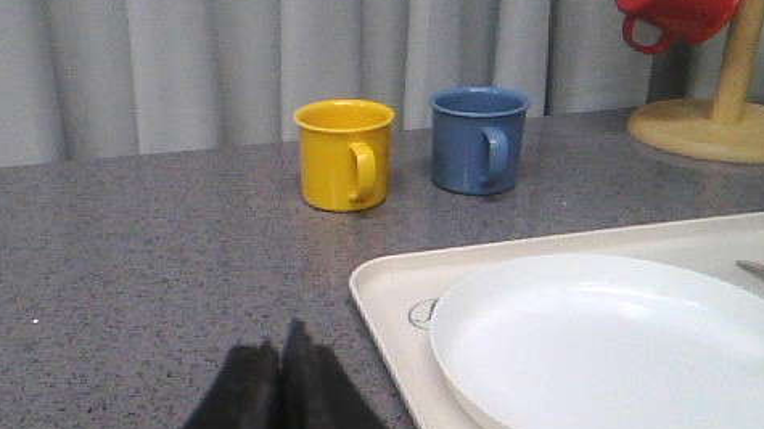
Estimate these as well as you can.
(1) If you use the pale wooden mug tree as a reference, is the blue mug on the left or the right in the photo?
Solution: left
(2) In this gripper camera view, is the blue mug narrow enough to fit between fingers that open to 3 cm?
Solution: no
